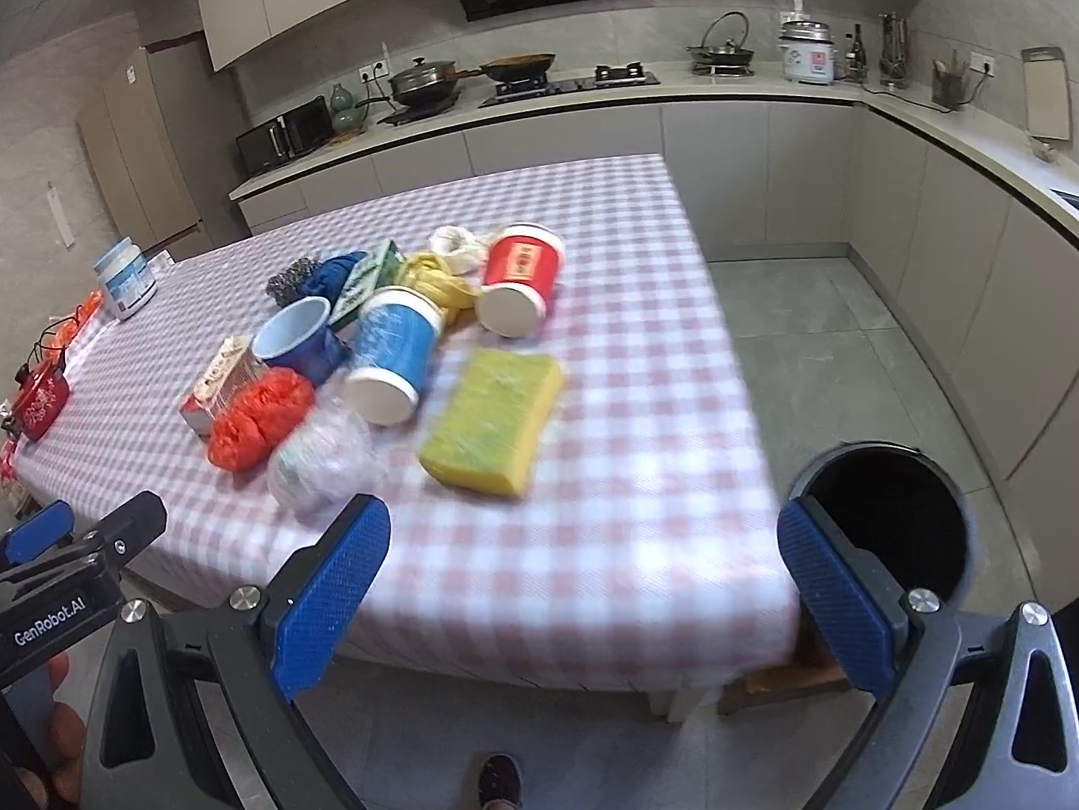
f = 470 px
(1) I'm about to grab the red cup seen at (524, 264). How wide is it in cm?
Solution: About 5.6 centimetres.
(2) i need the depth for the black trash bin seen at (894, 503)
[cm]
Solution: About 47.1 centimetres.
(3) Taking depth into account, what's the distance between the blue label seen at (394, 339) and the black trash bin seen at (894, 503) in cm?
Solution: About 58.6 centimetres.
